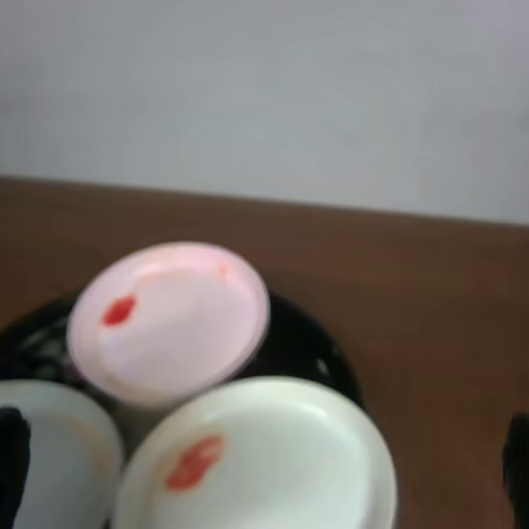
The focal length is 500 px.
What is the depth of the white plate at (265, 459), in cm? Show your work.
Actual size ≈ 18.4 cm
Opposite edges: (135, 453), (389, 453)
Size in the image = 389 - 135 = 254 px
Depth = focal length · actual size / size in the image = 500 · 18.4 / 254 = 36.2 cm
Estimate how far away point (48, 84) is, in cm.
69.1
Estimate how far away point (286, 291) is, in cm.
54.3
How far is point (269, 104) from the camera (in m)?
0.62
